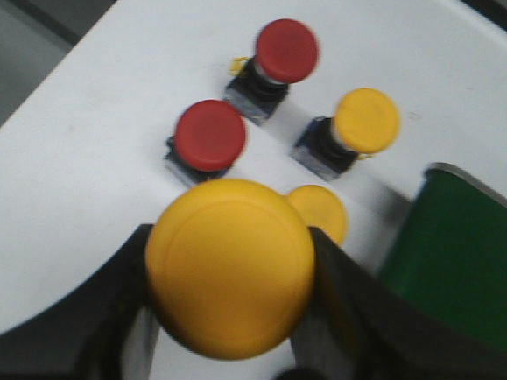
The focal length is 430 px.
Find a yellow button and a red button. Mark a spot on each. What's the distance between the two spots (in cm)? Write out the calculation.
Yellow button: pixel (229, 255), depth ≈ 9.9 cm
Red button: pixel (210, 135), depth ≈ 21.9 cm
Offset in the image plane ≈ 3.4 cm
Depth offset = 21.9 - 9.9 = 12.0 cm
Distance = √(offset in the image plane² + depth offset²) = √(3.4² + 12.0²) = 12.5 cm
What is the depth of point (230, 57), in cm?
31.7
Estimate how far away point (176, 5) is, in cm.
32.1
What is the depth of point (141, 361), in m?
0.095
